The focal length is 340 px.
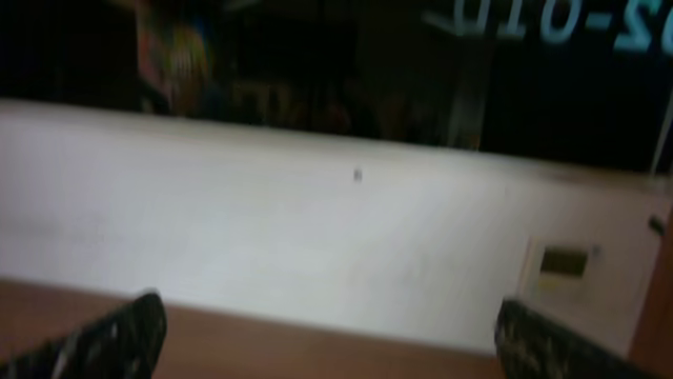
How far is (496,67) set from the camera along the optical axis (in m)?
0.640

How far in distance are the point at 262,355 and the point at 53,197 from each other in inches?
21.59

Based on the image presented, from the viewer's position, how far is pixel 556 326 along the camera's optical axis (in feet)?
0.243

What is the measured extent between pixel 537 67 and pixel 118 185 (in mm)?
851

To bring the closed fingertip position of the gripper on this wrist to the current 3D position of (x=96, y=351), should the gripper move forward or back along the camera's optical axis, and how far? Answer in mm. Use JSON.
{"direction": "back", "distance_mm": 28}

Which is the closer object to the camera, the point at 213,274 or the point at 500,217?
the point at 500,217

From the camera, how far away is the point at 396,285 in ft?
2.253

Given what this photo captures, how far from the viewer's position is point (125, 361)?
8.0 centimetres

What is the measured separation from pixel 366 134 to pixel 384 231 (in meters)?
0.197

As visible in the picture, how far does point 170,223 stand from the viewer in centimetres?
69.9

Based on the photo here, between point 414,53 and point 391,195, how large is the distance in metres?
0.275

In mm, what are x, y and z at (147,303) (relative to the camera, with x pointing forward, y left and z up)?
(86, 47, -29)

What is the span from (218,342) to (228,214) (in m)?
0.243

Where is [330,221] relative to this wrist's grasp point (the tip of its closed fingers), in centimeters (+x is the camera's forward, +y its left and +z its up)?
(57.3, 0.5, -3.0)

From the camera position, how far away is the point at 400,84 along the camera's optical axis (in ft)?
2.184

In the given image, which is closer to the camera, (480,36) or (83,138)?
(480,36)

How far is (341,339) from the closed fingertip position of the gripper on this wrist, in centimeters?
65.4

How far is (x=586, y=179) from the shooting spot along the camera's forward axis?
2.052 feet

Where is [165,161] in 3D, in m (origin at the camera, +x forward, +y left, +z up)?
(0.670, 0.331, 0.053)

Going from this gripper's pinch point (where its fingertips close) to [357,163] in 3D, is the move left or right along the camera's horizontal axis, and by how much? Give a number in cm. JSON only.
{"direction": "right", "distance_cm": 4.4}

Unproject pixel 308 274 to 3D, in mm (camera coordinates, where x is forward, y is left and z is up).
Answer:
(699, 51, -175)

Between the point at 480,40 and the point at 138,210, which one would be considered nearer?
the point at 480,40

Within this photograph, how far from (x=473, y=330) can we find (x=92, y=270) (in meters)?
0.826

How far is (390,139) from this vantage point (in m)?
0.690

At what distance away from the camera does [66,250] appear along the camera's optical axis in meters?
0.735
